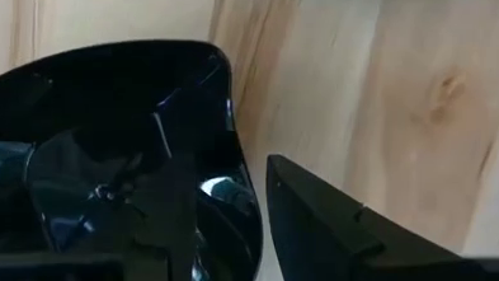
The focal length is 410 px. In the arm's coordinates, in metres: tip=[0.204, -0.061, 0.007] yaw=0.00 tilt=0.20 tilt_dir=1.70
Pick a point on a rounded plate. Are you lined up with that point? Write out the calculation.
Rounded plate: pixel (56, 153)
Going straight down, the gripper lands at: (235, 170)
Gap right in the picture ≈ -0.046 m
Gap up in the picture ≈ 0.006 m
Picture right, in the arm's axes = (cos(yaw), sin(yaw)) = (cos(0.00), sin(0.00)) = (1.000, 0.000)
Picture up, in the arm's axes = (-sin(yaw), cos(yaw)) = (0.000, 1.000)
Move = gap right × picture right + gap up × picture up = -0.046 × (1.000, 0.000) + 0.006 × (0.000, 1.000) = (-0.046, 0.006) m
Goal = tip + move = (0.204, -0.061) + (-0.046, 0.006) = (0.158, -0.055) m
Distance to move = √((-0.046)² + 0.006²) = 0.046 m
Lined up (within 0.02 m)? 0.046 ≥ 0.02, so no
